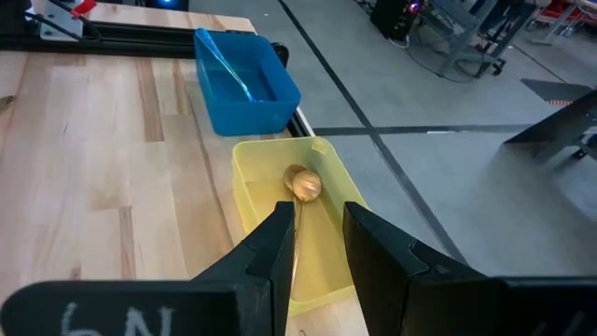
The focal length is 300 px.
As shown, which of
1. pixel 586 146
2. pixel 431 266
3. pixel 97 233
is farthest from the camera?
pixel 586 146

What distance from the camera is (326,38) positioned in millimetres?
2823

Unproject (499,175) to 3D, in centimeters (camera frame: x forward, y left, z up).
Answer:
(205.2, -139.1, -7.4)

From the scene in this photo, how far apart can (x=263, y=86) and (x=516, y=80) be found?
12.715ft

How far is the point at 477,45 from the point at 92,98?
361.1 cm

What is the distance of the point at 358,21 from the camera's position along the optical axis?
334.0cm

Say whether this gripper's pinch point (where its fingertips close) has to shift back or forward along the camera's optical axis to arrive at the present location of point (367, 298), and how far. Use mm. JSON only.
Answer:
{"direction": "back", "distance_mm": 25}

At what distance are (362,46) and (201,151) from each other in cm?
286.2

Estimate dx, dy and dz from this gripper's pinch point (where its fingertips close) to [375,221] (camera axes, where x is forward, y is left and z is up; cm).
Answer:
(-2.1, -1.2, 0.2)

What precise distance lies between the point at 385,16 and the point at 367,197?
2480mm

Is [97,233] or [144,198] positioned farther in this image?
[144,198]

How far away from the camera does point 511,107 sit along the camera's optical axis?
2849 millimetres

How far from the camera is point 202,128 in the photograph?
1.430 feet

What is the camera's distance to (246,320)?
3.5 centimetres

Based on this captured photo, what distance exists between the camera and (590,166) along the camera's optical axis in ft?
8.106

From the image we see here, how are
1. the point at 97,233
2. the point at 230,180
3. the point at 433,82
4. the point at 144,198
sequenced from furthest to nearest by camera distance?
the point at 433,82 > the point at 230,180 > the point at 144,198 > the point at 97,233

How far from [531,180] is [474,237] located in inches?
36.12

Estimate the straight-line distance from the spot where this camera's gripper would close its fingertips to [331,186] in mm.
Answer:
279

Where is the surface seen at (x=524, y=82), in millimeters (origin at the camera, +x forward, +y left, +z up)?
(3398, -2595, 936)

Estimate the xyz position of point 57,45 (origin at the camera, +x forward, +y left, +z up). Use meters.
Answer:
(0.450, 0.359, 0.180)

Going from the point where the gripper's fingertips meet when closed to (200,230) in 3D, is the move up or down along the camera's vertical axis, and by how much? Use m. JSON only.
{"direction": "down", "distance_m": 0.052}

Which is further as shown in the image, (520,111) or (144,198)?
(520,111)

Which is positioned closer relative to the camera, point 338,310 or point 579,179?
point 338,310

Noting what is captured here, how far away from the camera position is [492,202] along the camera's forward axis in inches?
72.85

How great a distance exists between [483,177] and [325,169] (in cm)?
200.9

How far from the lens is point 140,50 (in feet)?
1.652

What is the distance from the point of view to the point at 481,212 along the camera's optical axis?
1.756 m
